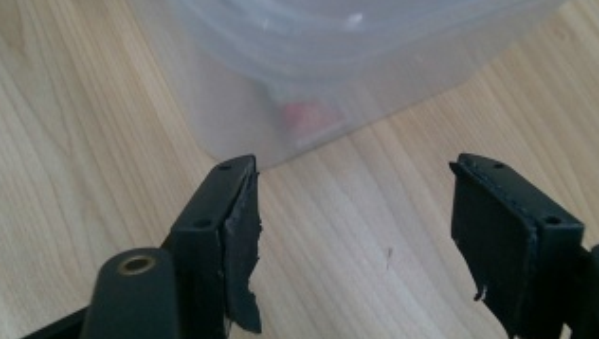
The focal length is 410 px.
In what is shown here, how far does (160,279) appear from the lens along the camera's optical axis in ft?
0.21

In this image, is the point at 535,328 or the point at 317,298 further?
the point at 317,298

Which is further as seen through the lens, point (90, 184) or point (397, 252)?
point (397, 252)

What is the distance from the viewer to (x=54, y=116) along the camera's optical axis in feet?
0.57

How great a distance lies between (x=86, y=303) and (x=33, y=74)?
0.10 metres

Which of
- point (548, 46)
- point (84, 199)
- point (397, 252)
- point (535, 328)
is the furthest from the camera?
point (548, 46)

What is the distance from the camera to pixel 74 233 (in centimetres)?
16.4

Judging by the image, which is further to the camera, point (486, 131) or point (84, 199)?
point (486, 131)

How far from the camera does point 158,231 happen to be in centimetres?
17.1

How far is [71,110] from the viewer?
177mm

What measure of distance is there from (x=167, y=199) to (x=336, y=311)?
0.281 feet

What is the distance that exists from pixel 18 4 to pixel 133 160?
0.290 feet

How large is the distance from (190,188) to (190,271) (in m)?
0.11

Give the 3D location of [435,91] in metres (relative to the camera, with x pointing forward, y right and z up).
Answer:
(0.225, 0.076, 0.043)

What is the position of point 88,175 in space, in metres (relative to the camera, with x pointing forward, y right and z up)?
(0.171, -0.085, -0.002)

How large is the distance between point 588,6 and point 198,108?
0.953 feet

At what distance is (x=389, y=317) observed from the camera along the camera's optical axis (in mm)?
182

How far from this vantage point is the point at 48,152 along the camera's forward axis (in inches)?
6.70

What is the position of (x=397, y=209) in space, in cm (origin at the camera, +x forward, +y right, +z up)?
(19.9, 4.8, -1.9)

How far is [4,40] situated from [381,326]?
20.4 cm

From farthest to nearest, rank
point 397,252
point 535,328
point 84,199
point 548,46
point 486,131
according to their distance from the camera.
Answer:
point 548,46 → point 486,131 → point 397,252 → point 84,199 → point 535,328

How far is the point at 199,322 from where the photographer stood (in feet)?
0.24

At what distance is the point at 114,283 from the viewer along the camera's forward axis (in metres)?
0.07
